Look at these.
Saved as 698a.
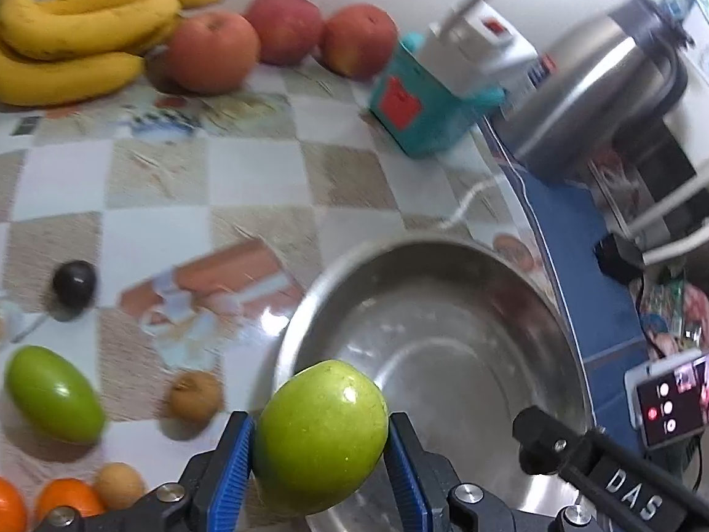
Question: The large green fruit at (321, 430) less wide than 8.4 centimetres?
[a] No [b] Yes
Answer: b

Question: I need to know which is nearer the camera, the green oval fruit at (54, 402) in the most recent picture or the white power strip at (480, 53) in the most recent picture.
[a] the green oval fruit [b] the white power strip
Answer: a

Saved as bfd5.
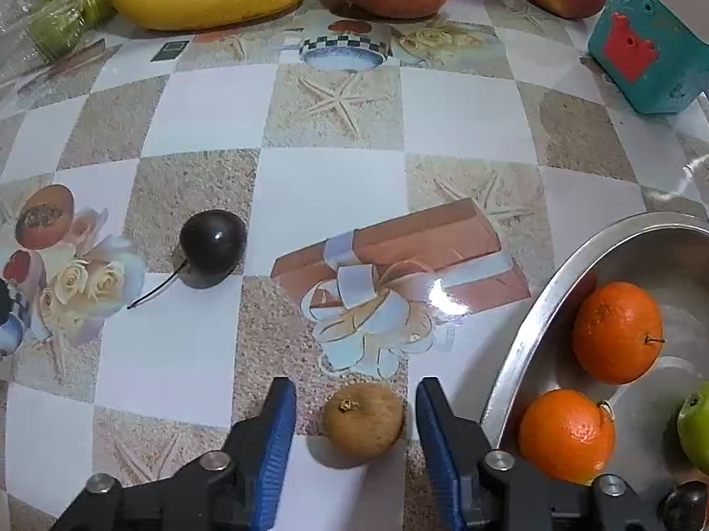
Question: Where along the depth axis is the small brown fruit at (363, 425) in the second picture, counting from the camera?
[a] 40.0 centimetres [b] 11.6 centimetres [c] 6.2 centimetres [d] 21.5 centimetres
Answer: b

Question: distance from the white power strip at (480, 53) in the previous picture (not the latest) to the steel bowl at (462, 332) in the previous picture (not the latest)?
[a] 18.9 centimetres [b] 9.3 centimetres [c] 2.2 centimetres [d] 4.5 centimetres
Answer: a

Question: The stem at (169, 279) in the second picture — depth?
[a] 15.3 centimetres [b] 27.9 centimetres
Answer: a

